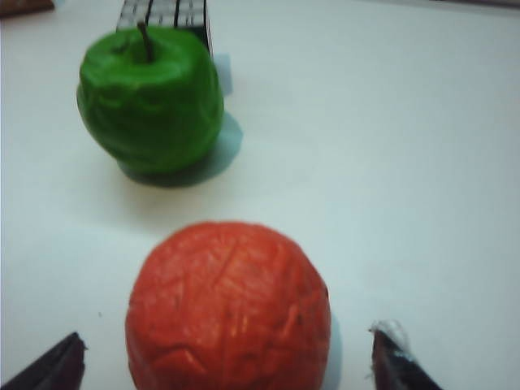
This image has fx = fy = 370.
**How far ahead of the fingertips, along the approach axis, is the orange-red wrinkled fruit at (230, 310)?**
0.009 m

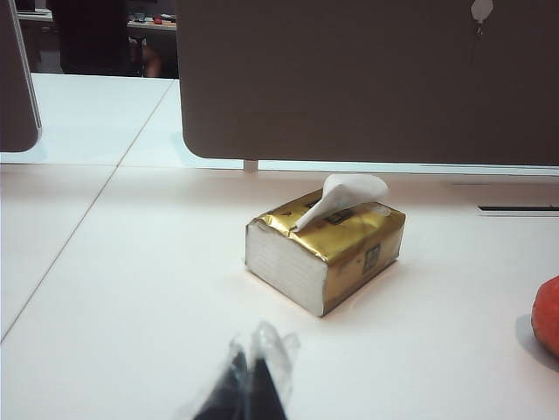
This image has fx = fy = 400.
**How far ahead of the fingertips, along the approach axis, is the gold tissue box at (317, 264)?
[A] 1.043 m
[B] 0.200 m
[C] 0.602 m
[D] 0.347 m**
B

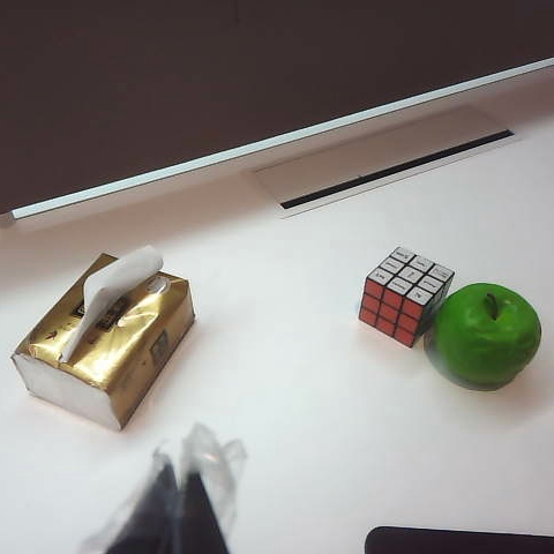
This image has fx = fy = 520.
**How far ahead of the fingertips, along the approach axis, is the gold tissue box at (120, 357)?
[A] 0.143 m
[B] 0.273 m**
B

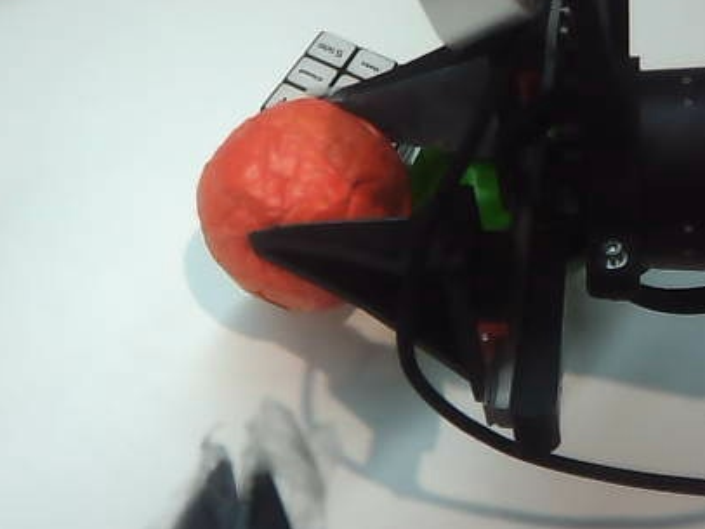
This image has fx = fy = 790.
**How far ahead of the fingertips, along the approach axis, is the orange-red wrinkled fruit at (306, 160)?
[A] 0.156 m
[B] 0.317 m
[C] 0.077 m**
A

